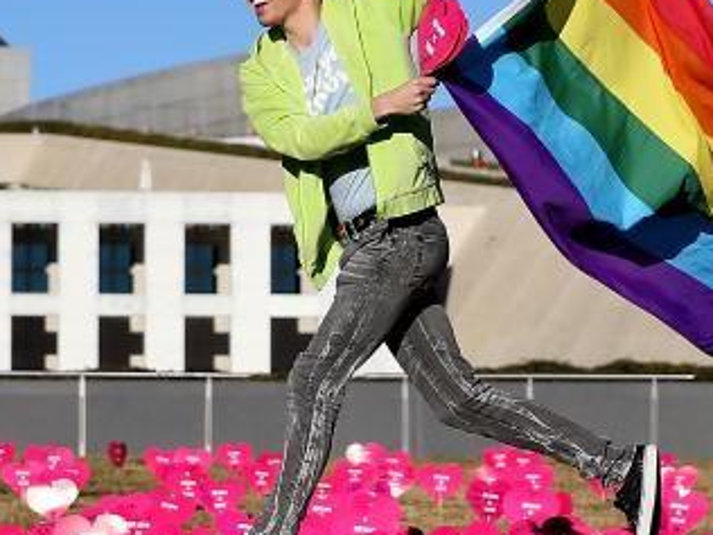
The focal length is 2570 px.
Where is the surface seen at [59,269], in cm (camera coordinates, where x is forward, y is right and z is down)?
(5238, -604, 5)

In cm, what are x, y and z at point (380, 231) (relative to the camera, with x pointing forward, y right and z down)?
(717, 7, -10)

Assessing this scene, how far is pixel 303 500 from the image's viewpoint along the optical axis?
7.52 metres

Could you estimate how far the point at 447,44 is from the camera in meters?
6.98

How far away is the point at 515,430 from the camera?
7488 millimetres

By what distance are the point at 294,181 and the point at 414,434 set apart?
18.2 metres

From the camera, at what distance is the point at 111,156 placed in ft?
214

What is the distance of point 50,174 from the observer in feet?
217

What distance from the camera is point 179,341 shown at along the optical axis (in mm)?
52803

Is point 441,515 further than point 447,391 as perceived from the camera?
Yes

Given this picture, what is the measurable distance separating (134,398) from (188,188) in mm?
36374

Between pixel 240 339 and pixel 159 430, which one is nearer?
pixel 159 430

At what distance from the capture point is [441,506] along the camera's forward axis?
1437 centimetres

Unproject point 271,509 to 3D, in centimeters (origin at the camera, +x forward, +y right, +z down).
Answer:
(753, -25, 71)

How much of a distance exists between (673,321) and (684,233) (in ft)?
0.95

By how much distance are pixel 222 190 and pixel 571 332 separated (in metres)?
13.0

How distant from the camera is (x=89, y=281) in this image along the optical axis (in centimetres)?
5228

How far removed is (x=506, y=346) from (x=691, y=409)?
86.5 feet

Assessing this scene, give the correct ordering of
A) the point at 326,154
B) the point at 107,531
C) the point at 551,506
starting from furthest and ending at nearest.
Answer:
the point at 551,506 → the point at 107,531 → the point at 326,154

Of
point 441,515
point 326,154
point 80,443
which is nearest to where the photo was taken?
point 326,154

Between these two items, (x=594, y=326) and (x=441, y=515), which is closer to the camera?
(x=441, y=515)

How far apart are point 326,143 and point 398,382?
18885 mm

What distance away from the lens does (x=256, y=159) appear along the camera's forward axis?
61.1 metres
